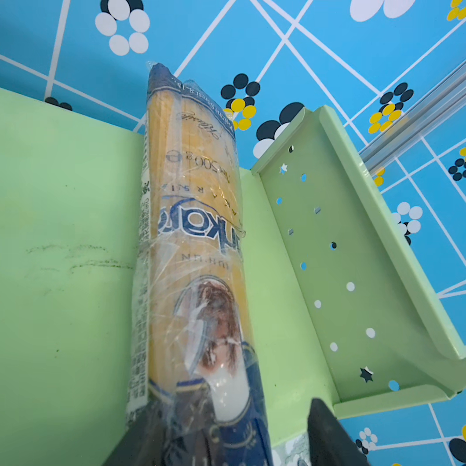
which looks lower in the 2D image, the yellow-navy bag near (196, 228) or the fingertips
The fingertips
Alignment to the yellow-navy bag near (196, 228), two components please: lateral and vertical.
Left: 0.6 inches; up: 1.4 inches
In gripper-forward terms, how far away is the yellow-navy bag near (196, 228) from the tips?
2.2 inches
